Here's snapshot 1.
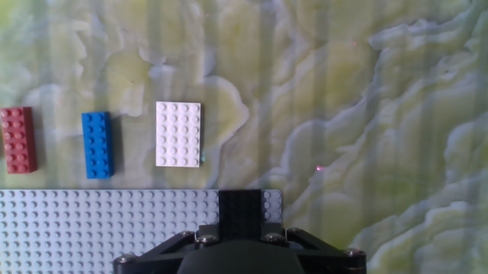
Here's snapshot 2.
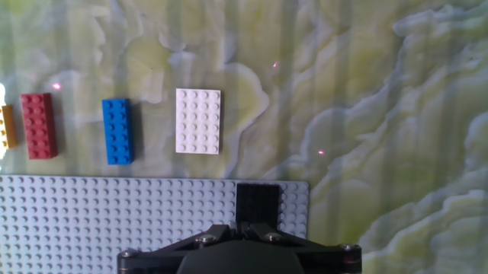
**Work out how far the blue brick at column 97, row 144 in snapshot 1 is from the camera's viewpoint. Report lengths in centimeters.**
around 24.5 cm

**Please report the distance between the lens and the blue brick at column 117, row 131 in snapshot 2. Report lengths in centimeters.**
around 24.6 cm

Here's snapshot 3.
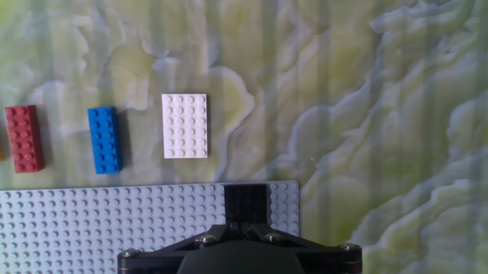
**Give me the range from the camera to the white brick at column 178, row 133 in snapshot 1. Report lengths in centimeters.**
around 25.1 cm

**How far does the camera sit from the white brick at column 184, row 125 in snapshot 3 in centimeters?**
around 25.3 cm

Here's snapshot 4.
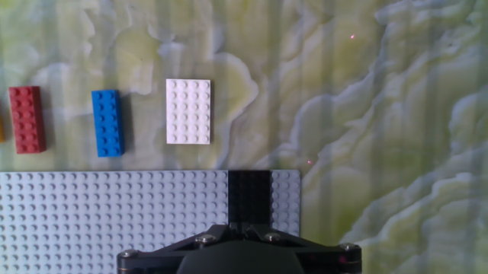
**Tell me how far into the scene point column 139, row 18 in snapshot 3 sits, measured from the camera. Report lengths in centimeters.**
around 24.4 cm

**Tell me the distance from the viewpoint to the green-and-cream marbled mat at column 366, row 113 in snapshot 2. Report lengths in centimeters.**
around 25.5 cm

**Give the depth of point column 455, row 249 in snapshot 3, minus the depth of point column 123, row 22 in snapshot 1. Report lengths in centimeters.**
3.8 cm

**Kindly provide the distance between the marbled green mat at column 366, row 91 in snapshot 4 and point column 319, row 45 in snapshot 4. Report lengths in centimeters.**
around 5.0 cm

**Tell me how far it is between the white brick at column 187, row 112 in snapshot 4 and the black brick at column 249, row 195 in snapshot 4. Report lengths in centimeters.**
around 7.9 cm

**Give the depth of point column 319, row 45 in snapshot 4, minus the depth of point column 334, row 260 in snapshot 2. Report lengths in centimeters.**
13.4 cm

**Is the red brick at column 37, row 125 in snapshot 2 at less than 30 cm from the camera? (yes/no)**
yes

